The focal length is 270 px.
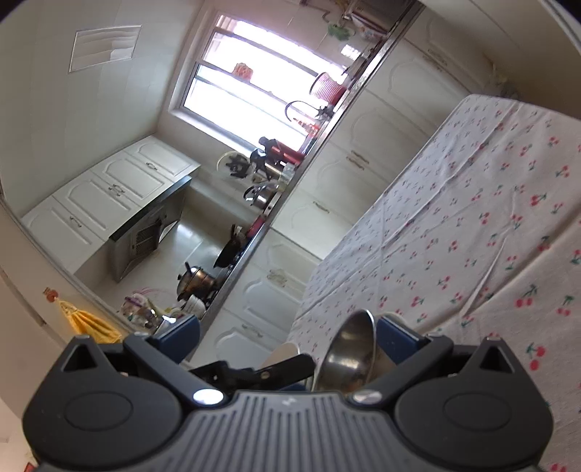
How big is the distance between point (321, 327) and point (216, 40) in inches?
93.06

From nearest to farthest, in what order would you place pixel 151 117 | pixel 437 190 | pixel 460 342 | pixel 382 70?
pixel 460 342 < pixel 437 190 < pixel 382 70 < pixel 151 117

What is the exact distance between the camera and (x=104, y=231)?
53.76 inches

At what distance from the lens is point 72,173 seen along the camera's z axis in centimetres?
140.1

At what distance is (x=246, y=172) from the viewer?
2.159 meters

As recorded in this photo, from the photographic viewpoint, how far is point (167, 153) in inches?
80.69

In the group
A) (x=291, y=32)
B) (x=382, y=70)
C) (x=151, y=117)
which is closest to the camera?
(x=382, y=70)

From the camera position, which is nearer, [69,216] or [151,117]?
[69,216]

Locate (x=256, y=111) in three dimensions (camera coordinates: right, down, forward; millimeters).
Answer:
(-280, -1177, 2010)

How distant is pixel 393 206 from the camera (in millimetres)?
427

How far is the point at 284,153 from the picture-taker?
6.186 feet

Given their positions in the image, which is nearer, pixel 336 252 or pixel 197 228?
pixel 336 252

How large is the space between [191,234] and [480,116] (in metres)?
2.195

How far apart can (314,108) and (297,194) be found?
0.623 m

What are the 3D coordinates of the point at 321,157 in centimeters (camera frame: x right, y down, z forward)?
(18.1, -56.0, 149.4)

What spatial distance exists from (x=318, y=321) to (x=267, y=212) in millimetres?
1675

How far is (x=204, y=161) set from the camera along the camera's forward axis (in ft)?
7.216

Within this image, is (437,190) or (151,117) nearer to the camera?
(437,190)

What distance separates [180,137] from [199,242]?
0.978 meters

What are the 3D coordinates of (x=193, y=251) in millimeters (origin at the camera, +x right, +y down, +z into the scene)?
(-781, -27, 2091)

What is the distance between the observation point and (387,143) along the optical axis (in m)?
1.326

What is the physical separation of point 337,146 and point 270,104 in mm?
896

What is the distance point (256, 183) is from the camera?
2.203 meters
